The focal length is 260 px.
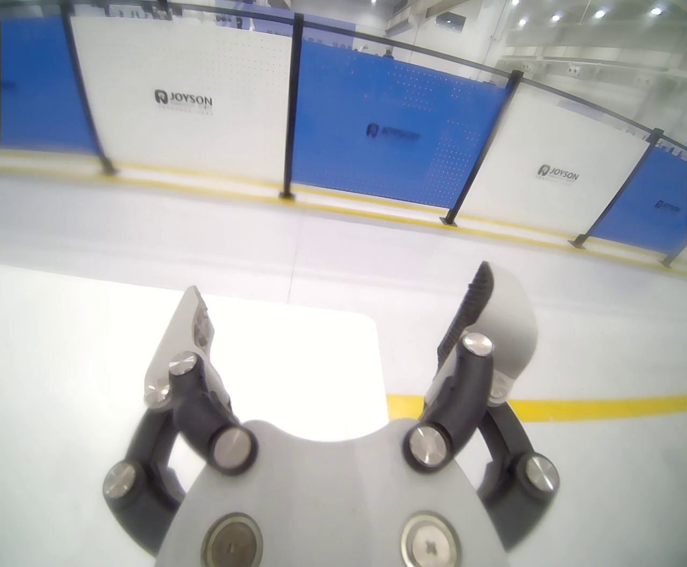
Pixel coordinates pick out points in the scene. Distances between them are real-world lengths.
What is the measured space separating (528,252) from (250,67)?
246.4 cm

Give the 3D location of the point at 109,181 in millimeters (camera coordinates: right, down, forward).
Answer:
(-1770, -699, 1835)

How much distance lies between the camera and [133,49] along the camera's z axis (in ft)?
4.811

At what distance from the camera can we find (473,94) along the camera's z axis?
1.702 m

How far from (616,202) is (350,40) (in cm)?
264.9

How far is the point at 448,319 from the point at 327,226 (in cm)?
101.0

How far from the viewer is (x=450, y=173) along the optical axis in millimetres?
2053

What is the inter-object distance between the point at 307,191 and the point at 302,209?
0.251 meters

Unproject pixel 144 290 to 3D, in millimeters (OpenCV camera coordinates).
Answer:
(-362, 31, 452)

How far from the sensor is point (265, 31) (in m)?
1.465

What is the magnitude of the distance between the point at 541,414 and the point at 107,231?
2.473m

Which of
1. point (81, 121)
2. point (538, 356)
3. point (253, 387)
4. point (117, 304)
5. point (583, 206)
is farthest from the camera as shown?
point (583, 206)

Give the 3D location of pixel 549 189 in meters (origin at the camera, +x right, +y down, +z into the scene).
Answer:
(1.758, -0.725, 2.145)

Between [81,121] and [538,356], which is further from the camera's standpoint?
[81,121]

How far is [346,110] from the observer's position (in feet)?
5.754

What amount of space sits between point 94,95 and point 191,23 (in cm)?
89.8

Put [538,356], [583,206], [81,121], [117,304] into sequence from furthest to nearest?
[583,206] > [81,121] > [538,356] > [117,304]

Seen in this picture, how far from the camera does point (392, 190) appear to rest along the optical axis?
214.5 cm

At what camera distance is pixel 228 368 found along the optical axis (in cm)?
37.6

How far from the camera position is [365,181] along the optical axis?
209.2 centimetres

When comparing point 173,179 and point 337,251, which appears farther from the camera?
point 173,179

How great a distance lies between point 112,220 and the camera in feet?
5.023

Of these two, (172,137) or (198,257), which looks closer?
(198,257)
